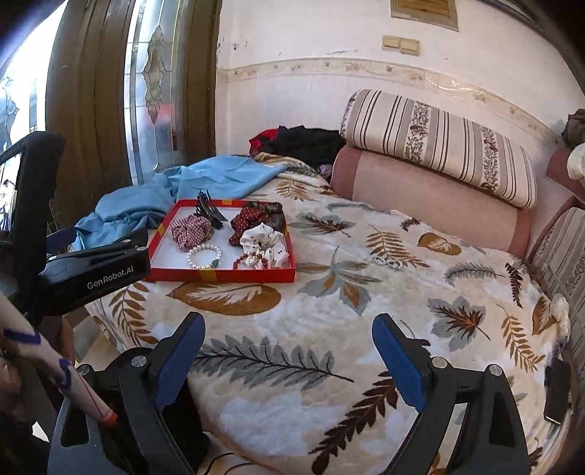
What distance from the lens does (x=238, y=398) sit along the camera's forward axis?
208 millimetres

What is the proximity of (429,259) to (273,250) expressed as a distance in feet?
1.18

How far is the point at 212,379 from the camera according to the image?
22.2 cm

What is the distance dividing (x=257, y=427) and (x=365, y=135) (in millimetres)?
778

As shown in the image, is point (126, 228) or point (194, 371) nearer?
point (194, 371)

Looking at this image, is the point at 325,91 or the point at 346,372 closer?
the point at 346,372

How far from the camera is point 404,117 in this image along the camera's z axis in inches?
23.31

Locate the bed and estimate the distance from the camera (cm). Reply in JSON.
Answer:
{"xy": [329, 329], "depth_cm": 29.5}

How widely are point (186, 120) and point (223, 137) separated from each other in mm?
308

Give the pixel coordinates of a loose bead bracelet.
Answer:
(388, 261)

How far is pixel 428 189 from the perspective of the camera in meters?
0.61

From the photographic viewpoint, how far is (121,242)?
0.13m

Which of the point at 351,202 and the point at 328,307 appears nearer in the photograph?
the point at 328,307

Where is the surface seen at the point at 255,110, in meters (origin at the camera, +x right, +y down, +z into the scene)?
(-0.196, -0.828, 1.114)

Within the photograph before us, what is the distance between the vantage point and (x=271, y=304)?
322 mm

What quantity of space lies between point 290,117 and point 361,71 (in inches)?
17.61

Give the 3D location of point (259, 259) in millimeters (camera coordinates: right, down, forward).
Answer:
(-48, 13, 375)

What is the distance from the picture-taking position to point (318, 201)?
67.5 centimetres

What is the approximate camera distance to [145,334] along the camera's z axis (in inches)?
10.73
